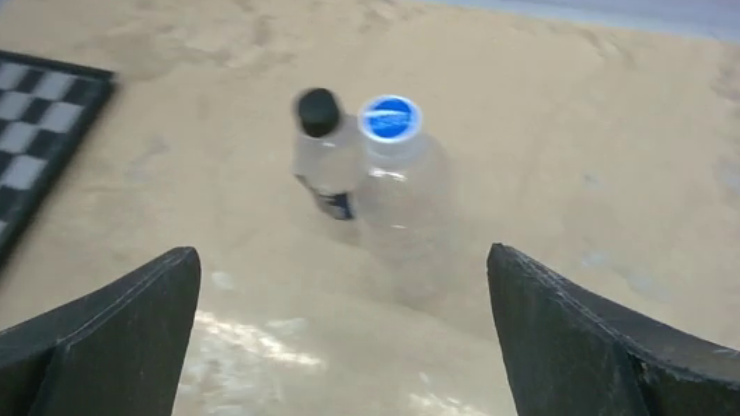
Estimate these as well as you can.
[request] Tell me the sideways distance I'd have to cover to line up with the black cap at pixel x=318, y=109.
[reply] Left by 16 mm.
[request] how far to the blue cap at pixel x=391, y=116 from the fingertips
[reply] 138 mm.
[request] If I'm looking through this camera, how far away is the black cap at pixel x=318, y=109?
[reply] 354 mm.
